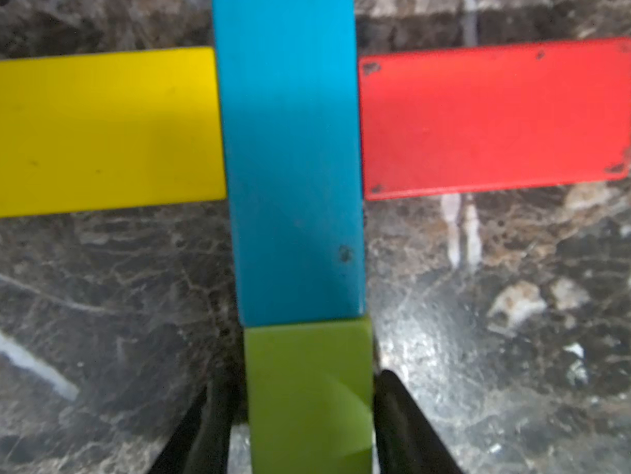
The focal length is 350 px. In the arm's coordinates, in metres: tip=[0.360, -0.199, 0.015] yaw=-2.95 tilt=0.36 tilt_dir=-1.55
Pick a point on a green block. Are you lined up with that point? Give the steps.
Green block: pixel (311, 375)
Spot straight below the gripper: (297, 385)
Offset right in the picture ≈ 0.002 m
Offset up in the picture ≈ 0.012 m
Picture right, in the arm's axes = (cos(yaw), sin(yaw)) = (cos(-2.95), sin(-2.95)) = (-0.982, -0.190)
Picture up, in the arm's axes = (-sin(yaw), cos(yaw)) = (0.190, -0.982)
Move = offset right · picture right + offset up · picture up = 0.002 · (-0.982, -0.190) + 0.012 · (0.190, -0.982) = (0.000, -0.012) m
New position = tip + move = (0.360, -0.199) + (0.000, -0.012) = (0.360, -0.211) m
Length of the move = √(0.000² + (-0.012)²) = 0.012 m
Lined up (within 0.02 m)? 0.012 < 0.02, so yes
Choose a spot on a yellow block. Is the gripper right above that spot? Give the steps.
Yellow block: pixel (73, 132)
Spot straight below the gripper: (297, 385)
Offset right in the picture ≈ -0.048 m
Offset up in the picture ≈ 0.064 m
Picture right, in the arm's axes = (cos(yaw), sin(yaw)) = (cos(-2.95), sin(-2.95)) = (-0.982, -0.190)
Picture up, in the arm's axes = (-sin(yaw), cos(yaw)) = (0.190, -0.982)
Move = offset right · picture right + offset up · picture up = -0.048 · (-0.982, -0.190) + 0.064 · (0.190, -0.982) = (0.059, -0.054) m
New position = tip + move = (0.360, -0.199) + (0.059, -0.054) = (0.419, -0.253) m
Length of the move = √(0.059² + (-0.054)²) = 0.080 m
Lined up (within 0.02 m)? 0.080 ≥ 0.02, so no
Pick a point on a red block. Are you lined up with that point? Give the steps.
Red block: pixel (507, 117)
Spot straight below the gripper: (297, 385)
Offset right in the picture ≈ 0.045 m
Offset up in the picture ≈ 0.067 m
Picture right, in the arm's axes = (cos(yaw), sin(yaw)) = (cos(-2.95), sin(-2.95)) = (-0.982, -0.190)
Picture up, in the arm's axes = (-sin(yaw), cos(yaw)) = (0.190, -0.982)
Move = offset right · picture right + offset up · picture up = 0.045 · (-0.982, -0.190) + 0.067 · (0.190, -0.982) = (-0.031, -0.074) m
New position = tip + move = (0.360, -0.199) + (-0.031, -0.074) = (0.329, -0.273) m
Length of the move = √((-0.031)² + (-0.074)²) = 0.080 m
Lined up (within 0.02 m)? 0.080 ≥ 0.02, so no
